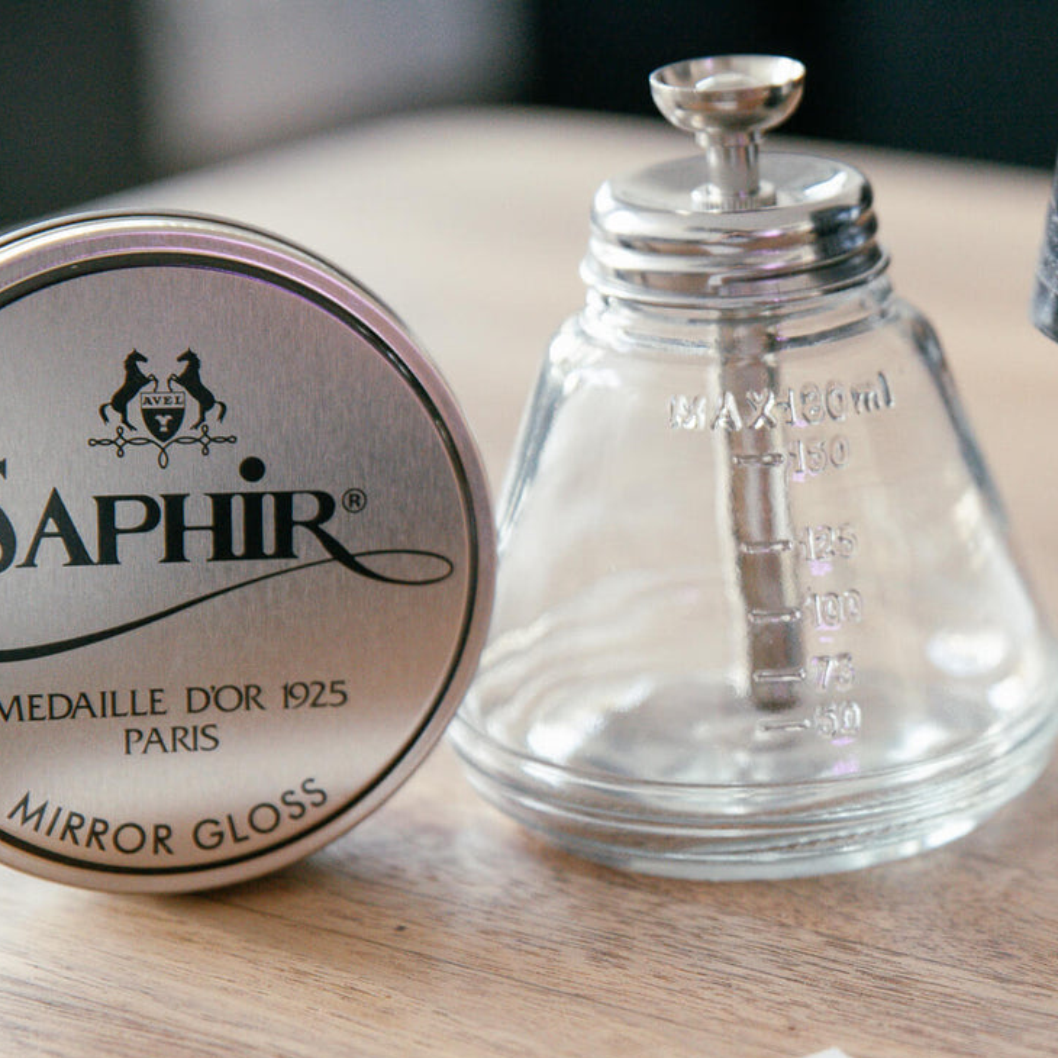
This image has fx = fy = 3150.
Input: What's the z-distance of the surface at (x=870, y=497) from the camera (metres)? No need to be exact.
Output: Somewhere near 0.44 m.
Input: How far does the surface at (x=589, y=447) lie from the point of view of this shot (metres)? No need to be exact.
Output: About 0.44 m from the camera.
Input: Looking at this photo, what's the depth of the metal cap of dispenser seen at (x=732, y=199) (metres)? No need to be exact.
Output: Close to 0.42 m.
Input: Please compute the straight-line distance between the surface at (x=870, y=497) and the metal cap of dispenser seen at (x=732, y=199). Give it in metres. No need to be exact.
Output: That's roughly 0.05 m.
